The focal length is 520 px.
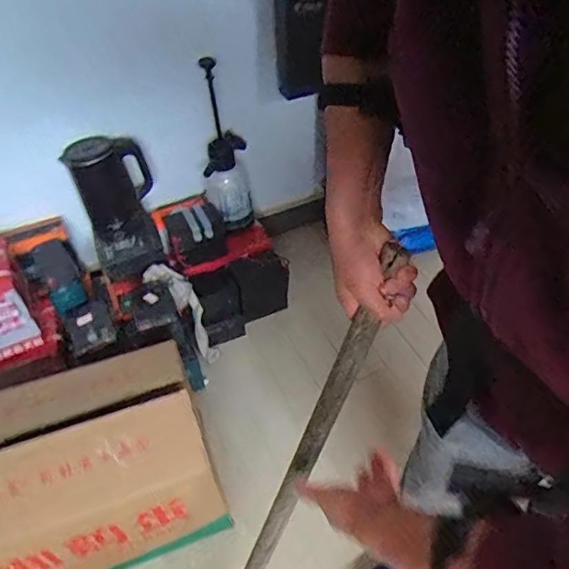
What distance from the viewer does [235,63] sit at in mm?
1235

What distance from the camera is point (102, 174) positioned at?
1349 mm

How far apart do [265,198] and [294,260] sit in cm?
20.5

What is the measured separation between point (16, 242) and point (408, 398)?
1048 mm

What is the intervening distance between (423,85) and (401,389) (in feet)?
3.34

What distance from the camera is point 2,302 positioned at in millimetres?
1126

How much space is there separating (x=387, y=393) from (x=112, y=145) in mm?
927

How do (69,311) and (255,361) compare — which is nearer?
(69,311)

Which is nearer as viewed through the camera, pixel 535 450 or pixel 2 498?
pixel 535 450

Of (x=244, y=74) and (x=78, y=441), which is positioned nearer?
(x=78, y=441)

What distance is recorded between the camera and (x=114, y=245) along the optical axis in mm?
1350

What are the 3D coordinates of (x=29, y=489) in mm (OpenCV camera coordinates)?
(-428, 344, 867)

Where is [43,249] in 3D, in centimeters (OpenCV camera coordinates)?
(-64.6, -9.5, 138.1)

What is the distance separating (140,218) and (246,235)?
293 millimetres

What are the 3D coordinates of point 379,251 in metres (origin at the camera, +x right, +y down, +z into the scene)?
(0.094, -0.033, 0.515)

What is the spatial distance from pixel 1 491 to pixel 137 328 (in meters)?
0.45

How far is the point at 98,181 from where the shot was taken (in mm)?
1363

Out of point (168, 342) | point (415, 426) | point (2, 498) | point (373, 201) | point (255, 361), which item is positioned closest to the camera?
point (373, 201)

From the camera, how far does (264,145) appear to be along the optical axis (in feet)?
4.82

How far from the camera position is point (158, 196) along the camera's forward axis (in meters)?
1.52

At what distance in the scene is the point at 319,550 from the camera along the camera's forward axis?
41.27 inches

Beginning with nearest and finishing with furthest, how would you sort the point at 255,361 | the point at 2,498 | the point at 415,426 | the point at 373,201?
the point at 373,201
the point at 2,498
the point at 415,426
the point at 255,361

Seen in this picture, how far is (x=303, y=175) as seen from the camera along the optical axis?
5.369 ft
